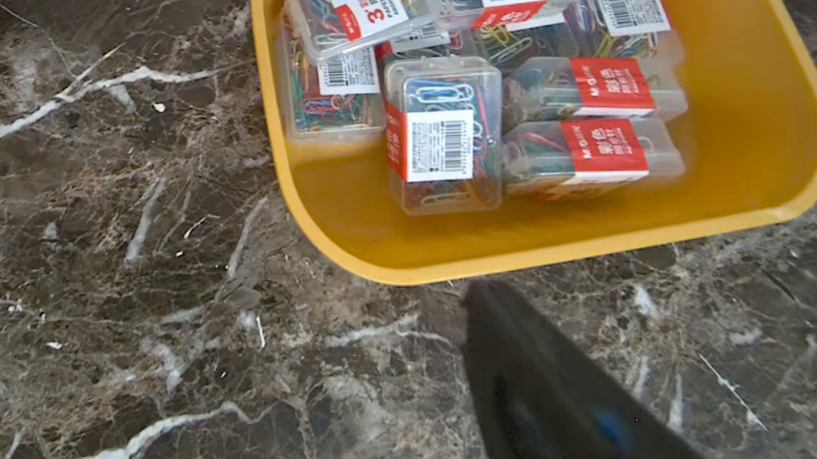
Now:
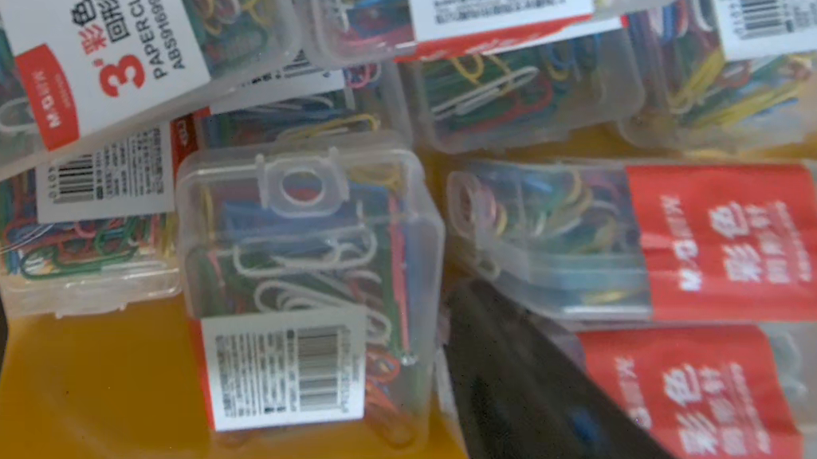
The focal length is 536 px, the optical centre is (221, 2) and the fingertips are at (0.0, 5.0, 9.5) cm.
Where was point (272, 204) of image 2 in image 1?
[429, 76]
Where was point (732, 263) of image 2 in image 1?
[609, 86]
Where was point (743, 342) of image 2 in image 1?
[621, 121]
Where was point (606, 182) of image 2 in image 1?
[561, 63]
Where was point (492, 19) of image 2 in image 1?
[511, 0]
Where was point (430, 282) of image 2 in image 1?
[496, 108]
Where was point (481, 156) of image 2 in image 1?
[510, 72]
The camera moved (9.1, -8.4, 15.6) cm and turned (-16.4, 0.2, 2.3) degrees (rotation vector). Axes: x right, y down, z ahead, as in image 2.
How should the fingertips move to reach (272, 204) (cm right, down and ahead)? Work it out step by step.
Same point in image 1: (429, 76)
Lens distortion: small
With the camera's turn undone = (429, 76) rotated by (16.4, -0.2, -2.3) degrees = (427, -87)
Disparity in y = -87 - 204 = -291 px
Pixels from centre = -87 - 2 = -89 px
Depth = (focal length * move down - pixels from centre * move ahead) / disparity = (536 * (-8.4) - (-89) * 15.6) / (-291) = (-4502.4 - (-1388.4)) / (-291) = -3114 / (-291) = 10.7 cm
Right of the camera ≈ 1.0 cm
Down from the camera ≈ 3.8 cm
Offset = (right, down, depth) - fingertips = (1.0, 3.8, 10.7) - (0.0, 5.0, 9.5) = (1.0, -1.2, 1.2) cm
Is that point where the fingertips would close? no
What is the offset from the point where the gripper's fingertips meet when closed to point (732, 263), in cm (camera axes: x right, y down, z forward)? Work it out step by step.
Same point in image 1: (609, 86)
Lens distortion: small
With the camera's turn undone = (609, 86) rotated by (16.4, -0.2, -2.3) degrees = (606, -84)
Disparity in y = -84 - 263 = -347 px
Pixels from centre = -84 - 2 = -86 px
Depth = (focal length * move down - pixels from centre * move ahead) / disparity = (536 * (-8.4) - (-86) * 15.6) / (-347) = (-4502.4 - (-1341.6)) / (-347) = -3160.8 / (-347) = 9.1 cm
Right of the camera ≈ 8.7 cm
Down from the camera ≈ 4.2 cm
Offset = (right, down, depth) - fingertips = (8.7, 4.2, 9.1) - (0.0, 5.0, 9.5) = (8.7, -0.8, -0.4) cm
Is that point where the fingertips would close? no
